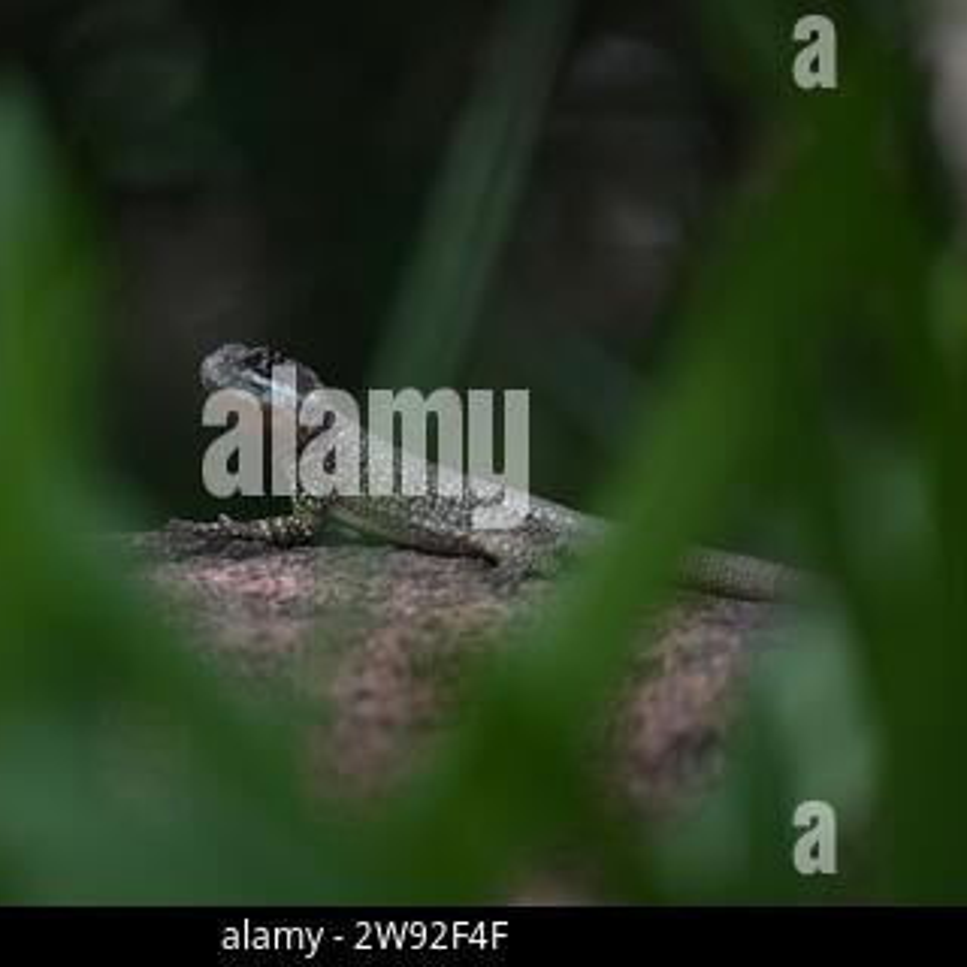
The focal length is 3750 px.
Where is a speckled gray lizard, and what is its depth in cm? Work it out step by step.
Location: (436, 503)
Edge pixels: (206, 388), (781, 593)
Span in pixels = √((781 - 206)² + (593 - 388)²) = 610 px
Actual span ≈ 15.0 cm
Depth = focal length · actual span / span in pixels = 3750 · 15.0 / 610 = 92.2 cm
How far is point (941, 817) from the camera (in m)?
0.442
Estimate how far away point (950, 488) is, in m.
0.440
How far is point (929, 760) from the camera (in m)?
0.441
